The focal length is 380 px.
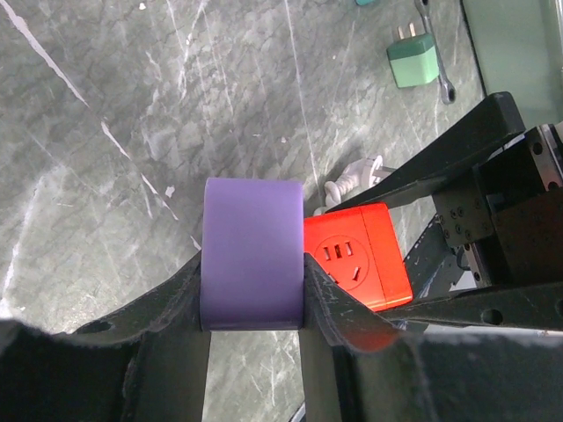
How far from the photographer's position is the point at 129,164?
25.0 cm

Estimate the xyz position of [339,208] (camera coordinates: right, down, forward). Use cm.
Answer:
(3.6, -0.1, 23.6)

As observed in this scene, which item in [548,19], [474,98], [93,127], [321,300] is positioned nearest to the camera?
[321,300]

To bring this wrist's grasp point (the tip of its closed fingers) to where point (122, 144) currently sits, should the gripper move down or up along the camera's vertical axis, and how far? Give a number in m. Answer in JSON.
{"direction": "up", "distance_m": 0.062}

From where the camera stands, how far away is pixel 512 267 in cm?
20.1

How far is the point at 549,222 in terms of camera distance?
0.575 feet

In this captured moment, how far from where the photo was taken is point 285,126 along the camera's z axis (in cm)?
32.9

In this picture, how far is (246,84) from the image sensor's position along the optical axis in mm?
300

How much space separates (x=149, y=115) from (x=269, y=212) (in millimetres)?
174

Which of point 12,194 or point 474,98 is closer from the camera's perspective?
point 12,194

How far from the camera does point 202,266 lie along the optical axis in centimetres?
11.6

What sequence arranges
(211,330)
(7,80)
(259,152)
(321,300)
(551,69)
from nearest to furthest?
1. (321,300)
2. (211,330)
3. (7,80)
4. (259,152)
5. (551,69)

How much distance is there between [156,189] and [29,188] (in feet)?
0.248

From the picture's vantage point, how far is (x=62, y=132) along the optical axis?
0.733 feet

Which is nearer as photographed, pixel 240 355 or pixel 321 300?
pixel 321 300

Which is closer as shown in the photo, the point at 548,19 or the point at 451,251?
the point at 548,19

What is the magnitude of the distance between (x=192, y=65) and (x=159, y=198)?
0.098m

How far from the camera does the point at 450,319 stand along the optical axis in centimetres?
19.6

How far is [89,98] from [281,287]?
0.627 ft

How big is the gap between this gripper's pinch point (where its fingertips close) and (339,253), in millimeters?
78

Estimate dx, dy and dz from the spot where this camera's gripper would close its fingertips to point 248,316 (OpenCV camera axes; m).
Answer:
(-0.001, 0.012, -0.040)

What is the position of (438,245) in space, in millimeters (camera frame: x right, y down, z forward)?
(209, 46, 509)

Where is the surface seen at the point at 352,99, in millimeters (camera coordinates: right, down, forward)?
(70, -110, 378)

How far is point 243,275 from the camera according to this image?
0.365ft

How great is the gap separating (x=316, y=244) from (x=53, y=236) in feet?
0.519

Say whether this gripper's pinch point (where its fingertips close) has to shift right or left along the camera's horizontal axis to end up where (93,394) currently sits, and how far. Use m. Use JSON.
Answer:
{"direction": "left", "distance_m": 0.017}
